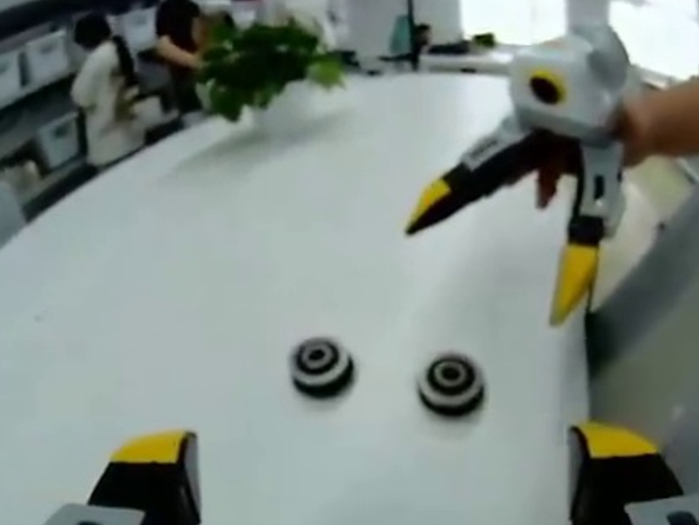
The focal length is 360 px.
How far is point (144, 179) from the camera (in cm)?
67.5
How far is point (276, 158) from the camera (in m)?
0.64
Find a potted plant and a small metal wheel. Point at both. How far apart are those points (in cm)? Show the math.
Potted plant: at (253, 62), depth ≈ 61.0 cm
Small metal wheel: at (320, 363), depth ≈ 22.6 cm
Difference across the image ≈ 53.0 cm
Depth difference = 61.0 - 22.6 = 38.4 cm
Distance = √(difference across the image² + depth difference²) = √(53.0² + 38.4²) = 65.4 cm
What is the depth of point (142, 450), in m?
0.08
